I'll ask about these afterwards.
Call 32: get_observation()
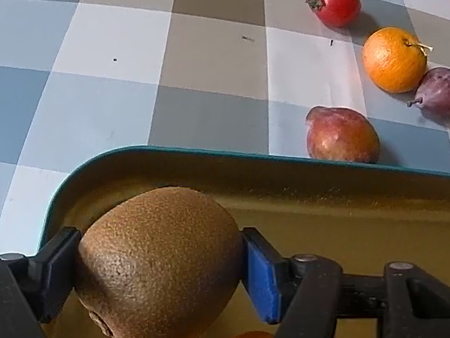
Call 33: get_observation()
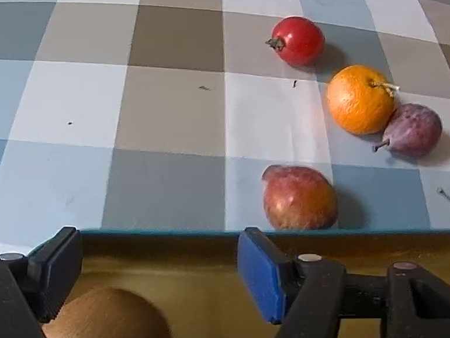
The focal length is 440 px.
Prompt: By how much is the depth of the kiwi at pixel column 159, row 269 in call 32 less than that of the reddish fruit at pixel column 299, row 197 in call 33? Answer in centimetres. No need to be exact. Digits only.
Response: 8

